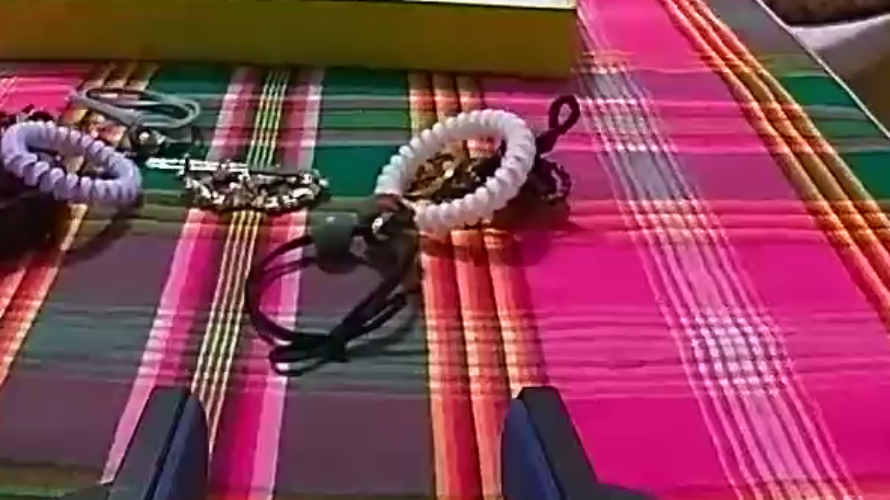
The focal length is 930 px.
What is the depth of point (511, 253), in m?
0.287
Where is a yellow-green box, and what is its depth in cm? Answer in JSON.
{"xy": [274, 2], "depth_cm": 40.0}
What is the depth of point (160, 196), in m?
0.320
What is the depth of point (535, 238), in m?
0.295
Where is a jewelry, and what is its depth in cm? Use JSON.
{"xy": [32, 145], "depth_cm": 31.1}
